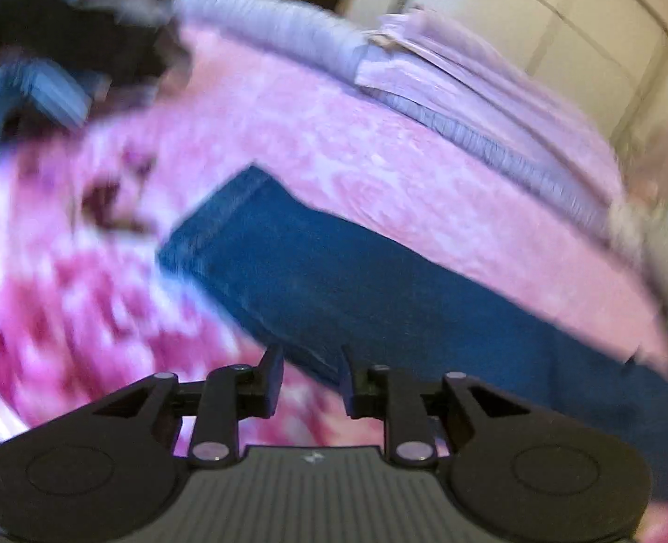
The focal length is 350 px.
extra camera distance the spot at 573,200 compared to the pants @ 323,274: 49.2 cm.
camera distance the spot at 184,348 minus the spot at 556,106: -48.3 cm.
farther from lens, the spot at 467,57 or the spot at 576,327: The spot at 467,57.
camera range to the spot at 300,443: 15.4 cm.
